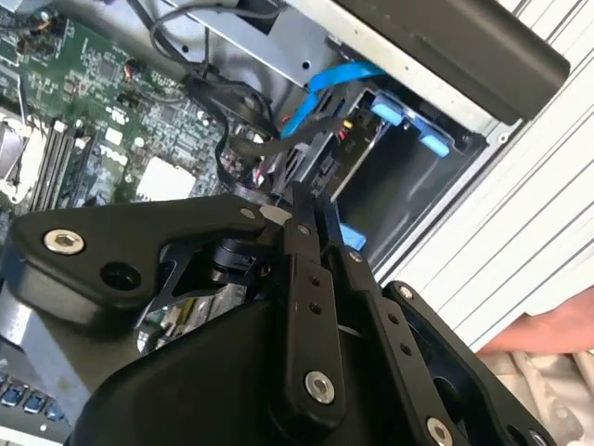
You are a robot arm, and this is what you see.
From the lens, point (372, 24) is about 159 mm away.
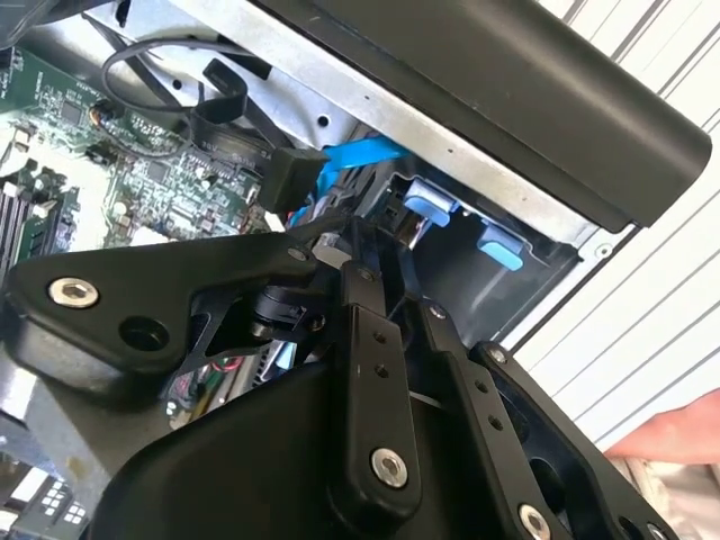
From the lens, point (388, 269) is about 150 mm away.
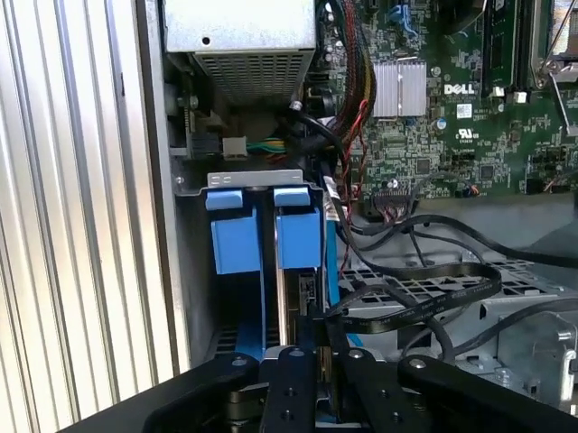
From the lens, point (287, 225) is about 170 mm away.
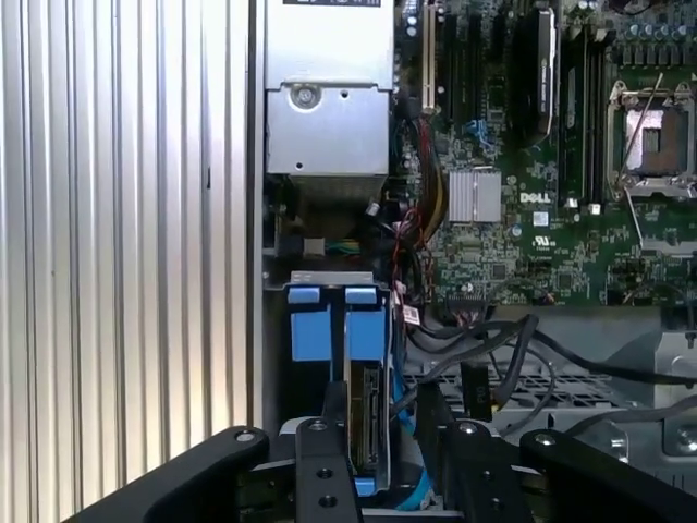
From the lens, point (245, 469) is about 102 mm away.
